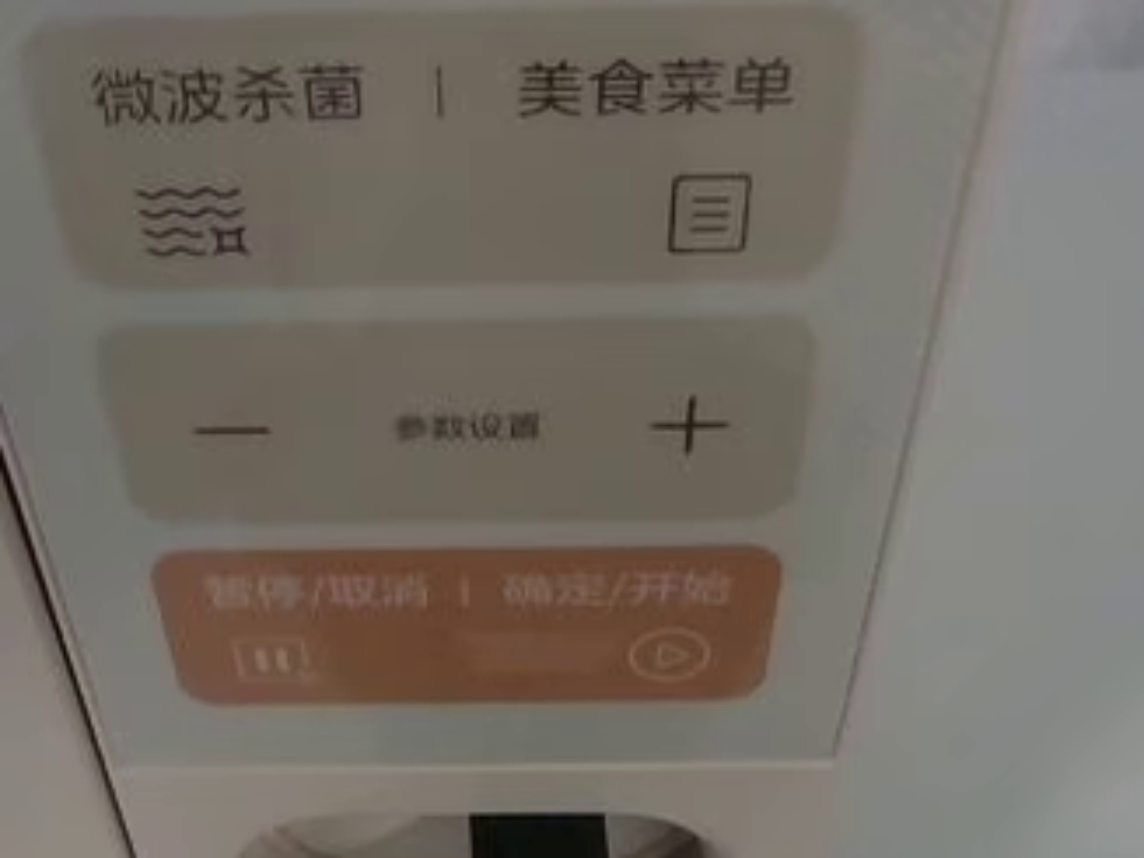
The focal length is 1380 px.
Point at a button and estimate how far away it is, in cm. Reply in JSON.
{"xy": [666, 421], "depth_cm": 11.5}
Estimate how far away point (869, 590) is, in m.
0.13
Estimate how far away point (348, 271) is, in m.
0.11
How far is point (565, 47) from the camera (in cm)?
9.4
